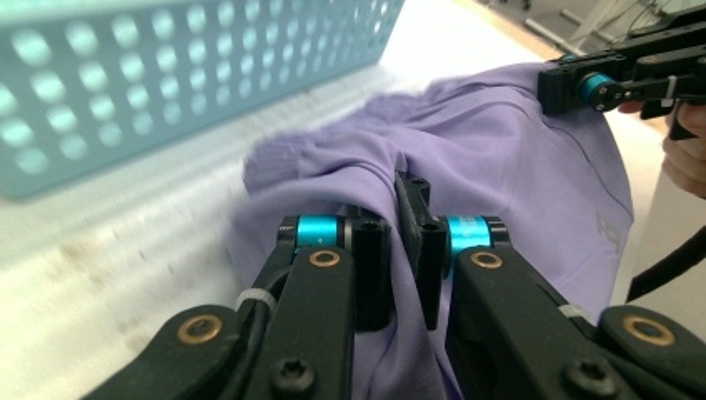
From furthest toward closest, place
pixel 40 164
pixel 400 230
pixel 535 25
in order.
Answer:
pixel 535 25, pixel 40 164, pixel 400 230

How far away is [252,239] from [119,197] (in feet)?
0.27

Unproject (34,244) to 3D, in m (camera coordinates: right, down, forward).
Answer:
(-0.133, 0.018, 0.149)

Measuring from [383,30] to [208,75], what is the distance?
155 mm

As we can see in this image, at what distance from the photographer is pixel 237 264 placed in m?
0.16

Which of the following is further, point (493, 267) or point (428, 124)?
point (428, 124)

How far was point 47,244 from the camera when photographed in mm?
151

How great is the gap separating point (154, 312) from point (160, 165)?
0.08 metres

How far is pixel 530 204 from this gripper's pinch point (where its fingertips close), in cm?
8.9

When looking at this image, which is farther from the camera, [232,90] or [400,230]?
[232,90]

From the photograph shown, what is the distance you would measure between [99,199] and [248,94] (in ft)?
0.32

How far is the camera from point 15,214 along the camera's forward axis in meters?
0.15

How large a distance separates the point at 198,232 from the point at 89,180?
5.9 centimetres

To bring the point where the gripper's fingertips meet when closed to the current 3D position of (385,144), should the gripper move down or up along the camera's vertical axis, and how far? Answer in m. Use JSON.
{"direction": "up", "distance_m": 0.029}

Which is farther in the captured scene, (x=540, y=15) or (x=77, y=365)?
(x=540, y=15)

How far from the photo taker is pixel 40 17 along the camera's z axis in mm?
114

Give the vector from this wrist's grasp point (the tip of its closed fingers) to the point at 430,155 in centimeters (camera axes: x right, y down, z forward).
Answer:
(2.1, -2.5, 3.1)

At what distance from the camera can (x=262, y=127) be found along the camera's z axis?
229mm

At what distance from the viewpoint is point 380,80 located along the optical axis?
302mm

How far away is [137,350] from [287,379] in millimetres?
119

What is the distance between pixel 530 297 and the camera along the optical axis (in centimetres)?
6.4

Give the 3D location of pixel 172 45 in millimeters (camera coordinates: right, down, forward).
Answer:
(-78, -67, 156)

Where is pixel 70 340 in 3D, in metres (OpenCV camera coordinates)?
(-0.104, 0.052, 0.132)

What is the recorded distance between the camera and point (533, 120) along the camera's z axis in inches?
7.31

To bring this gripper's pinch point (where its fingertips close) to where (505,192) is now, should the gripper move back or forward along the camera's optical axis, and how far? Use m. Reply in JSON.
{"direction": "forward", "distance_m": 0.042}

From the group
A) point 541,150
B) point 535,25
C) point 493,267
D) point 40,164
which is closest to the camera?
point 493,267

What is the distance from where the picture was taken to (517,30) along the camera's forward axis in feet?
1.55
